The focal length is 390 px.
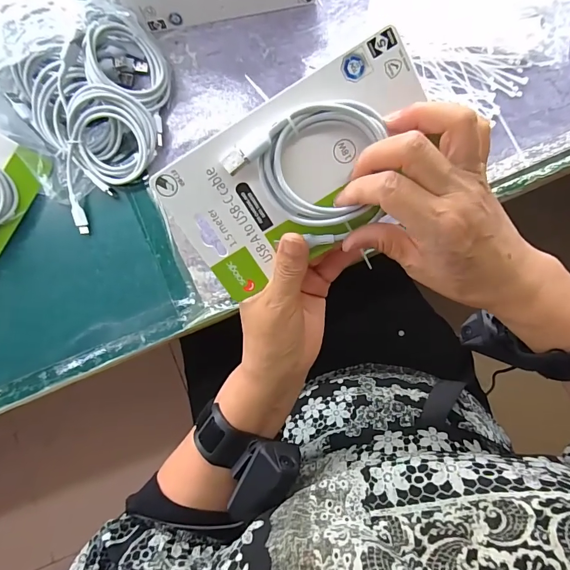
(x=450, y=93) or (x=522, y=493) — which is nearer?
(x=522, y=493)

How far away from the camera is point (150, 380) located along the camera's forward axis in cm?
194.0

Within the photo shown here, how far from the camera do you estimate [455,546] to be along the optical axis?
8.09 inches

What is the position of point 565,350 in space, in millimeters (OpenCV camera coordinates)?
(187, 44, 248)

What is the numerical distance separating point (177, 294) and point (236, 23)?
293 mm

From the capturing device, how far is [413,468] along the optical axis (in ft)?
0.81

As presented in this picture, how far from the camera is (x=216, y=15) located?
0.42 m

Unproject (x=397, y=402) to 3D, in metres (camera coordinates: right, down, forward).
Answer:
(0.113, 0.117, 0.382)

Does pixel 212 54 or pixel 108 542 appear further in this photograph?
pixel 212 54

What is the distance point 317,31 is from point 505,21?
18.5cm

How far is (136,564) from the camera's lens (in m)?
0.29

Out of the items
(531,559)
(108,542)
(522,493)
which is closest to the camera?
(531,559)

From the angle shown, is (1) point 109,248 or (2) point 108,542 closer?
(2) point 108,542

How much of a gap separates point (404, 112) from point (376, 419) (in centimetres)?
27.8

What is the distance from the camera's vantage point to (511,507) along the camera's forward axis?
0.20 metres

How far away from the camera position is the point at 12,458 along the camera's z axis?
5.035 ft

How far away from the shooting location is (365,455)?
310mm

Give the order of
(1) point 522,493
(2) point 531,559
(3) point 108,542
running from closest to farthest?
(2) point 531,559 → (1) point 522,493 → (3) point 108,542

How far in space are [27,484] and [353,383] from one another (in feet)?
5.45

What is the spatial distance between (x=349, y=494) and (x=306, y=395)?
18.1 cm

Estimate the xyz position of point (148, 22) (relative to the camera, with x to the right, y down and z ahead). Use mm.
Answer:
(-138, -270, 420)

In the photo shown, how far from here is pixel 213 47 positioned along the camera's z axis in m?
0.42

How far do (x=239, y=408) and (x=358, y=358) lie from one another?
0.22m
